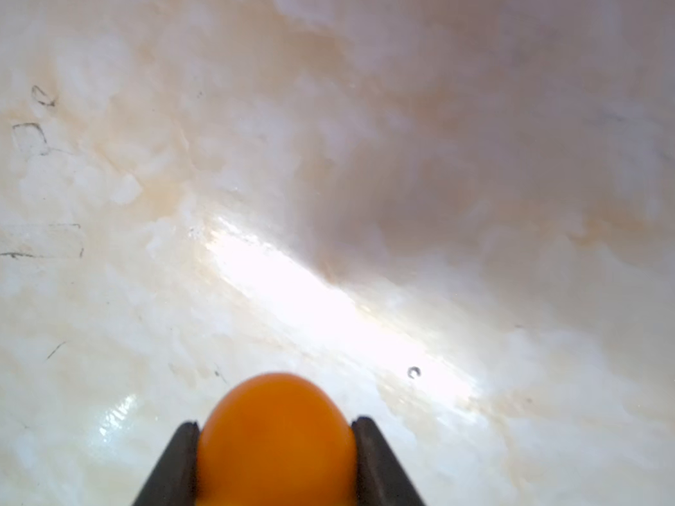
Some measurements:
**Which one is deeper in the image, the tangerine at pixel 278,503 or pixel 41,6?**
pixel 41,6

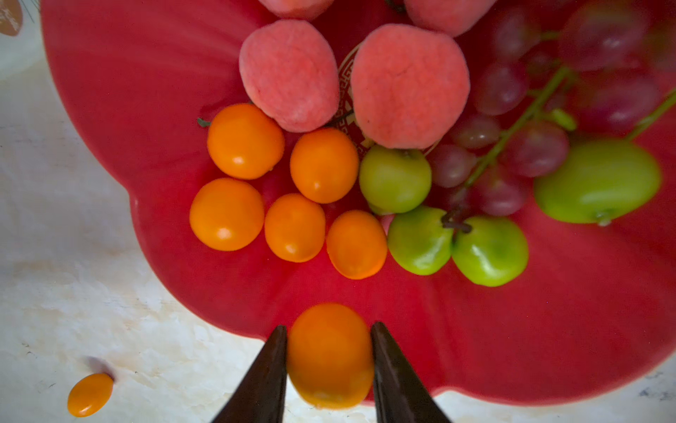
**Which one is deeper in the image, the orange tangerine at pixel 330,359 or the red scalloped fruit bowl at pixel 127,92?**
the red scalloped fruit bowl

